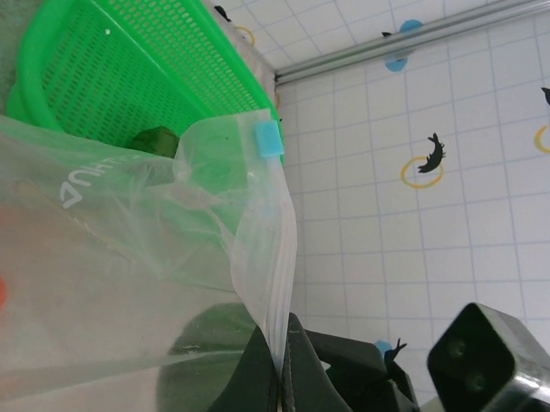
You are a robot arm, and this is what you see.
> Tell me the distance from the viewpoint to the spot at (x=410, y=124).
75.2 centimeters
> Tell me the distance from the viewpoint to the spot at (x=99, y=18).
40.5 centimeters
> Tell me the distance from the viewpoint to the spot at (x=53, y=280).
19.1 centimeters
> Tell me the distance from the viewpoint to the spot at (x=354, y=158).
79.7 centimeters
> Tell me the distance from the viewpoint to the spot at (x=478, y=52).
71.1 centimeters
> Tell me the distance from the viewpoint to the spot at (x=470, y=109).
70.4 centimeters
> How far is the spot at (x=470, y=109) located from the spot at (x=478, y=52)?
11.9 centimeters
